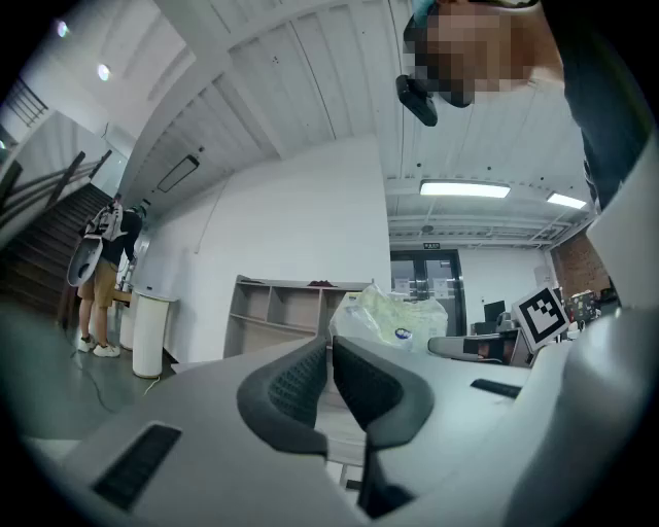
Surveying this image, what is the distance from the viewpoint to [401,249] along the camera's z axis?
10.597ft

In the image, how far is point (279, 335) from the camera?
3.077ft

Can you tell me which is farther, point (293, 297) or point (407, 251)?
point (407, 251)

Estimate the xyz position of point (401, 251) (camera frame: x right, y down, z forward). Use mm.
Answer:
(1597, -268, 3315)

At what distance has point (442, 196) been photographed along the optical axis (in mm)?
1839

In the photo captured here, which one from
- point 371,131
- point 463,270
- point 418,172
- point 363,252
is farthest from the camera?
point 463,270

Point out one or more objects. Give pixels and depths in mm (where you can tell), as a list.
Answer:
- shelf (279, 310): 950 mm
- pack (396, 314)

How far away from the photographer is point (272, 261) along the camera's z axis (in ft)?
3.62

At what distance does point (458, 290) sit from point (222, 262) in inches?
161.40

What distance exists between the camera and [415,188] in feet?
5.91

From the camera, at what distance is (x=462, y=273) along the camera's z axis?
2.84m

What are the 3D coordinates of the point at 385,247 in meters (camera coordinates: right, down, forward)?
(0.342, -0.099, 0.923)

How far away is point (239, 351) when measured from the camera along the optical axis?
36.94 inches

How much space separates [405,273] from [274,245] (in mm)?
2877

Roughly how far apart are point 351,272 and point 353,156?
1.13 metres

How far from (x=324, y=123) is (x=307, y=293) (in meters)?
1.69

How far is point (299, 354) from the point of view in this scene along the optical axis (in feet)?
0.27

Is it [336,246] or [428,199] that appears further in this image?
[428,199]
